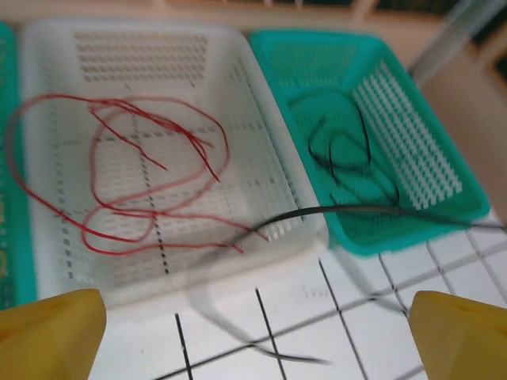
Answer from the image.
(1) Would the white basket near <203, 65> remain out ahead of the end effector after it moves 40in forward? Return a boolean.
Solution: False
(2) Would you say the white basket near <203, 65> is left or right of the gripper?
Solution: From what I can see, left.
